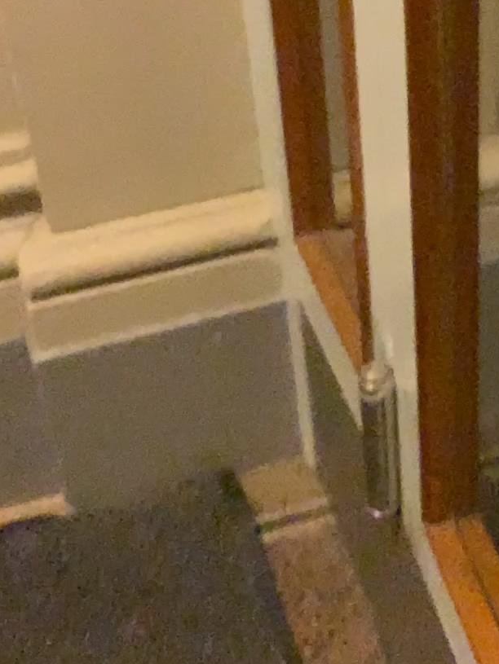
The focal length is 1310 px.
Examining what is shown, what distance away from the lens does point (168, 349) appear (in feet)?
5.59

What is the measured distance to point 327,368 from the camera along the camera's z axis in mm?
1432

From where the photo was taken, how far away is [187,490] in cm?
183

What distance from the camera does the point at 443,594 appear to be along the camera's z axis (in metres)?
1.20

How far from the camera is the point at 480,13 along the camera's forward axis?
1530 millimetres

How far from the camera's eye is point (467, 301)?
1068 millimetres

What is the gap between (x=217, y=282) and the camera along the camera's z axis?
1662 millimetres

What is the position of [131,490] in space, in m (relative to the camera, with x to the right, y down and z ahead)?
(-0.16, 0.21, 1.82)

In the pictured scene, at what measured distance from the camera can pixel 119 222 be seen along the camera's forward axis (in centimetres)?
162

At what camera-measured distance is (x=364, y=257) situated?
1207 millimetres
